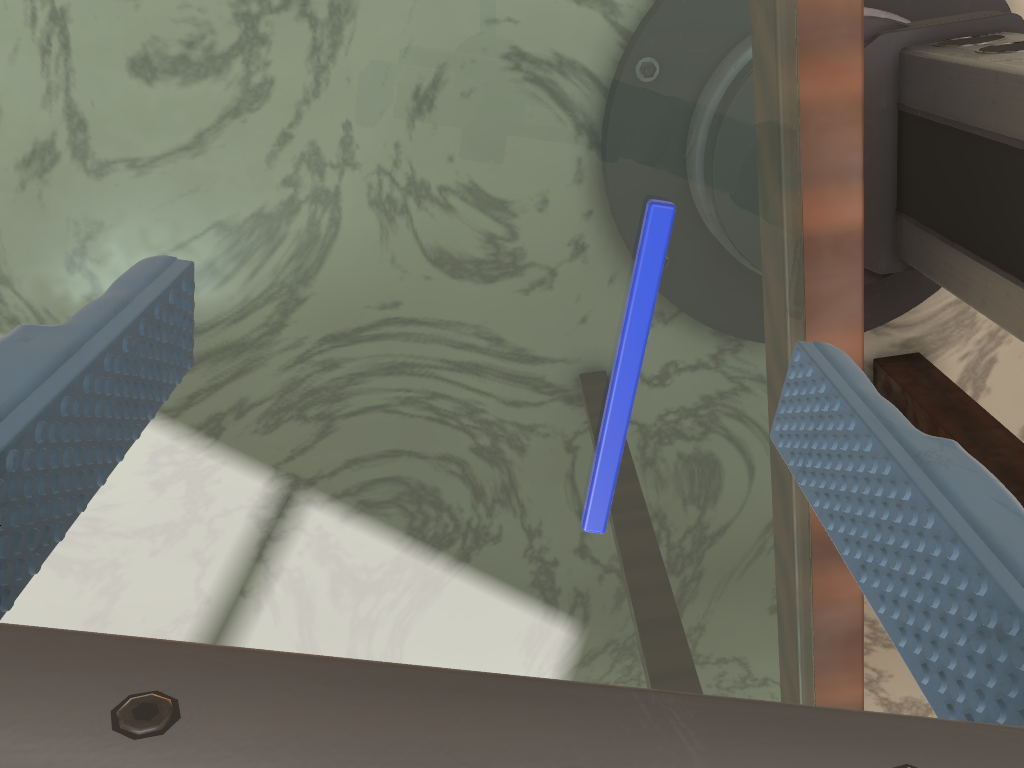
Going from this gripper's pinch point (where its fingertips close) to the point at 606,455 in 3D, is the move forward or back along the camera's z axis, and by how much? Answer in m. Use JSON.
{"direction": "forward", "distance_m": 0.202}

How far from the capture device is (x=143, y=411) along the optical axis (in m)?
0.175

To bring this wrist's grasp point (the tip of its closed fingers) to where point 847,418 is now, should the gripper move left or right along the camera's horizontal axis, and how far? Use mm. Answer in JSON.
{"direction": "right", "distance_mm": 66}

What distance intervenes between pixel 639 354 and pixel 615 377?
0.046 feet

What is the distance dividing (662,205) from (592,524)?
0.473ft

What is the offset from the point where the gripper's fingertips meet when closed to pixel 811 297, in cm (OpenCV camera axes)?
(13.5, -3.1, 20.9)

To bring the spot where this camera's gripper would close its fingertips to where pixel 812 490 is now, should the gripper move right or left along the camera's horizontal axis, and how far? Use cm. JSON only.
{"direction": "right", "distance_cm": 6.3}

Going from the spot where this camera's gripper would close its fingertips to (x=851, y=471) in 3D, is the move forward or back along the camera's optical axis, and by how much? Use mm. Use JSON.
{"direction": "back", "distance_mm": 35}

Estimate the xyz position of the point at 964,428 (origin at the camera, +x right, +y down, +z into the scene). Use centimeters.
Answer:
(48.9, 4.8, 103.1)

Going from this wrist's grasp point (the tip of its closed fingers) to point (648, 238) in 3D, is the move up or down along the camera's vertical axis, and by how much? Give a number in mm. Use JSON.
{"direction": "up", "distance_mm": 50}

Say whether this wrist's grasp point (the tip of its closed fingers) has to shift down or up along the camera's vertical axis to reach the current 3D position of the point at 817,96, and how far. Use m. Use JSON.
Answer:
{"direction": "up", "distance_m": 0.109}

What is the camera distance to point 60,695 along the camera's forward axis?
6.9cm

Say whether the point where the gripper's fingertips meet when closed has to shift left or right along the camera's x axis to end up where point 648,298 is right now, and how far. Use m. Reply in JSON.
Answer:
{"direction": "right", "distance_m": 0.059}

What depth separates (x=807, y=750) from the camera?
75 millimetres

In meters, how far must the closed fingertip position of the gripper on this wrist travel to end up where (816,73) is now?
0.242

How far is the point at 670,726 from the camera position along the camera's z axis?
2.98 inches

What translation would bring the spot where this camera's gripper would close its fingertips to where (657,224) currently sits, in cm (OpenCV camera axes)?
(6.0, -5.5, 16.3)

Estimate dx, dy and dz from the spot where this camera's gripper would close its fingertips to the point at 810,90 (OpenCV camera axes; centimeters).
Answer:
(12.4, -11.1, 17.4)

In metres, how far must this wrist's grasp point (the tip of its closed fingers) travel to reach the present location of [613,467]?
0.214
